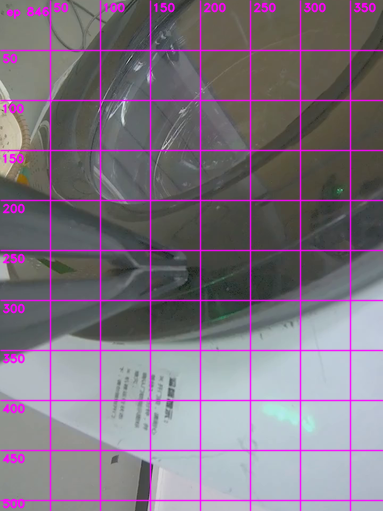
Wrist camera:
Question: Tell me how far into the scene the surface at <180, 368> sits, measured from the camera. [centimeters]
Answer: 14.2 cm

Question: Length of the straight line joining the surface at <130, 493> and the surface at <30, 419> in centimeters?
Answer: 36.6 cm

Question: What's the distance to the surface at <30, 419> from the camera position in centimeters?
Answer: 50.2 cm

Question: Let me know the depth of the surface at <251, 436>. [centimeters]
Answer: 11.3 cm

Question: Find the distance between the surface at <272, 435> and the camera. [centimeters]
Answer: 10.8 cm

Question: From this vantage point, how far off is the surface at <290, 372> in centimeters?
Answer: 11.3 cm

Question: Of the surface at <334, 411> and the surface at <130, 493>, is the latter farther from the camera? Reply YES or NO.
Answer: YES

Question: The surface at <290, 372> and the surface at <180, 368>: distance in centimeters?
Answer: 5.9 cm

